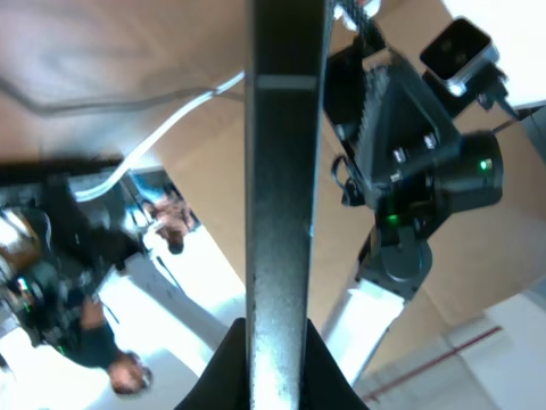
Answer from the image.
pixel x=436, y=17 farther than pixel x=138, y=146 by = 261 mm
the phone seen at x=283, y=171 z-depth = 56 mm
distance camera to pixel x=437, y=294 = 968 mm
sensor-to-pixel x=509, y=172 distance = 909 mm
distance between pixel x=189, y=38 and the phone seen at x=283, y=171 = 385 mm
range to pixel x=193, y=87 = 537 mm
